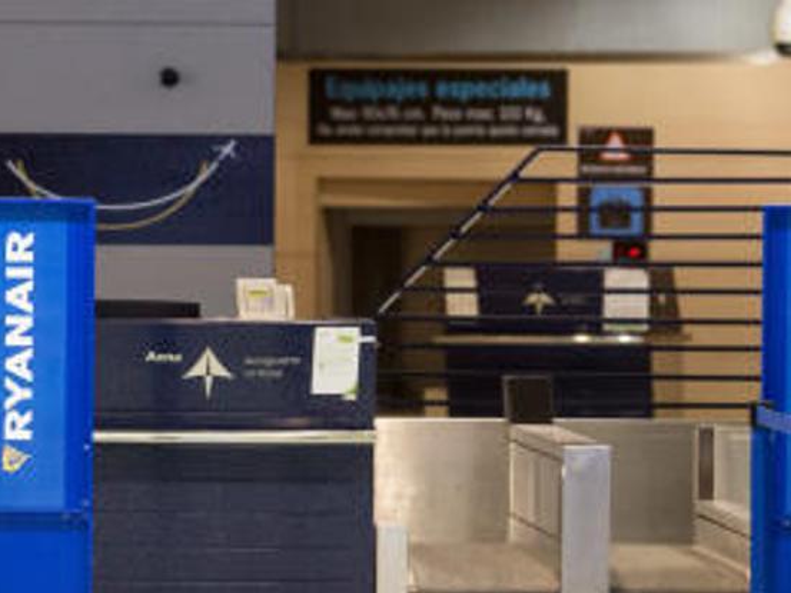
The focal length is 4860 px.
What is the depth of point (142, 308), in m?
14.984
